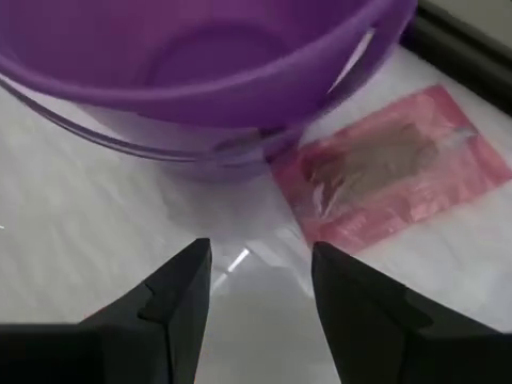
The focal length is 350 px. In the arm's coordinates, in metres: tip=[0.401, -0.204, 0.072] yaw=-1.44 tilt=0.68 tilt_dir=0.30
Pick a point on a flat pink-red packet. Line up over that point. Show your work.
Flat pink-red packet: pixel (390, 170)
Spot straight below the gripper: (271, 272)
Offset right in the image ≈ 0.065 m
Offset up in the image ≈ 0.053 m
Image right, in the arm's axes = (cos(yaw), sin(yaw)) = (cos(-1.44), sin(-1.44)) = (0.130, -0.991)
Image up, in the arm's axes = (-sin(yaw), cos(yaw)) = (0.991, 0.130)
Move = offset right * image right + offset up * image up = 0.065 * (0.130, -0.991) + 0.053 * (0.991, 0.130) = (0.061, -0.058) m
Target = tip + move = (0.401, -0.204) + (0.061, -0.058) = (0.462, -0.262) m
Distance to move = sqrt(0.061^2 + (-0.058)^2) = 0.084 m
Lined up already (within 0.02 m)? 0.084 >= 0.02, so no
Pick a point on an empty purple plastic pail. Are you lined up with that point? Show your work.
Empty purple plastic pail: pixel (177, 64)
Spot straight below the gripper: (271, 272)
Offset right in the image ≈ -0.053 m
Offset up in the image ≈ 0.125 m
Image right, in the arm's axes = (cos(yaw), sin(yaw)) = (cos(-1.44), sin(-1.44)) = (0.130, -0.991)
Image up, in the arm's axes = (-sin(yaw), cos(yaw)) = (0.991, 0.130)
Move = offset right * image right + offset up * image up = -0.053 * (0.130, -0.991) + 0.125 * (0.991, 0.130) = (0.117, 0.069) m
Target = tip + move = (0.401, -0.204) + (0.117, 0.069) = (0.518, -0.135) m
Distance to move = sqrt(0.117^2 + 0.069^2) = 0.136 m
Lined up (within 0.02 m)? 0.136 >= 0.02, so no
